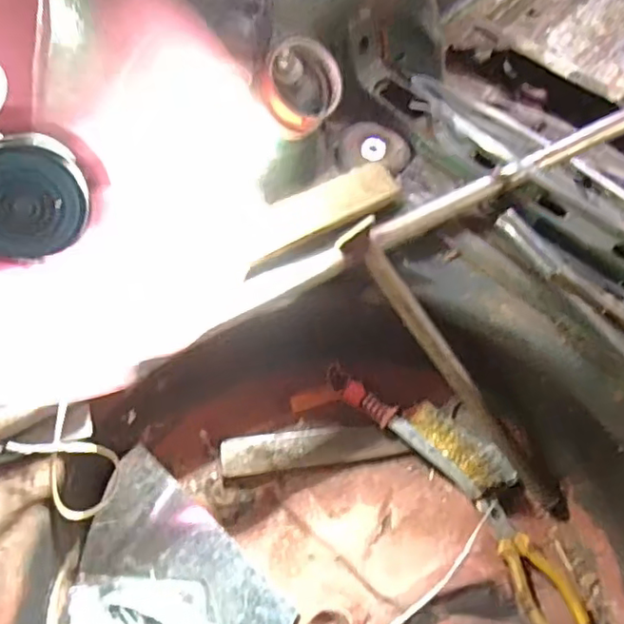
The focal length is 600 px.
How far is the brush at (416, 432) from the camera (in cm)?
69.8
